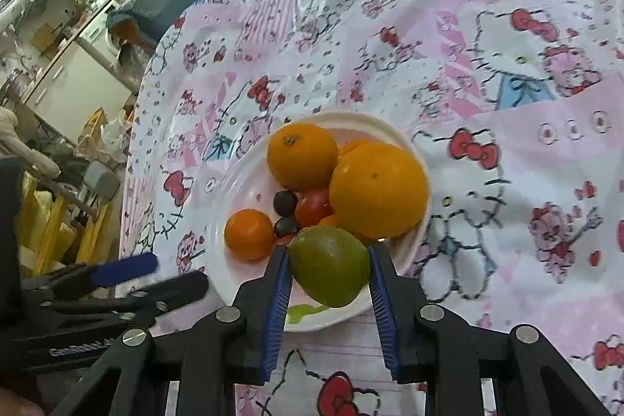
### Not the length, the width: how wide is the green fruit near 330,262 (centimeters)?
3.1 centimeters

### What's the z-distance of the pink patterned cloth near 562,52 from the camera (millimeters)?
209 millimeters

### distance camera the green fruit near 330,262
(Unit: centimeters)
10.8 centimeters

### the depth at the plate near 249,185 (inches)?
12.2 inches

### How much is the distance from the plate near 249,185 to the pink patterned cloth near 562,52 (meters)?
0.322 meters

